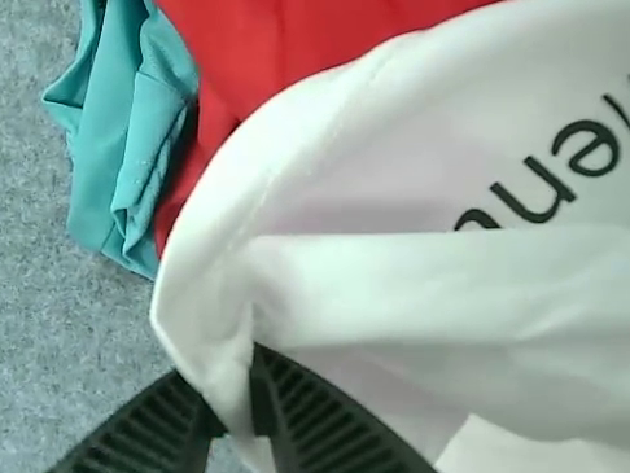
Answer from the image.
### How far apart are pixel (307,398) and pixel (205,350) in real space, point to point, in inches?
That's roughly 1.0 inches.

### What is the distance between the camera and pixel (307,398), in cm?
About 10.9 centimetres.

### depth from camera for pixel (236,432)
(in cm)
I'd estimate 12.1 centimetres.

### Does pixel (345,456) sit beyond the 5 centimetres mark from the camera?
yes

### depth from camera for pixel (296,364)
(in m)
It's roughly 0.119 metres from the lens.

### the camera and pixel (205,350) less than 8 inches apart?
yes

